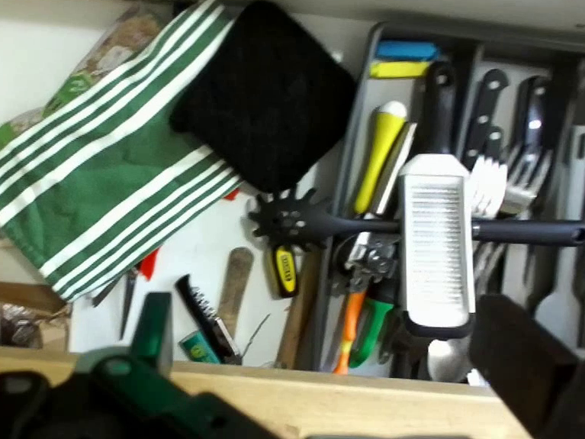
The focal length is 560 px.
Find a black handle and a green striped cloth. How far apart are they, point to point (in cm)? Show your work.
Black handle: pixel (537, 233), depth ~ 55.2 cm
Green striped cloth: pixel (100, 181), depth ~ 53.5 cm
Difference in the image plane ~ 43.0 cm
Depth difference = 55.2 - 53.5 = 1.7 cm
Total distance = sqrt(difference in the image plane**2 + depth difference**2) = sqrt(43.0**2 + 1.7**2) = 43.0 cm
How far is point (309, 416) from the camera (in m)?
0.445
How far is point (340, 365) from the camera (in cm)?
59.0
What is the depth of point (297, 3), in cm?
53.2
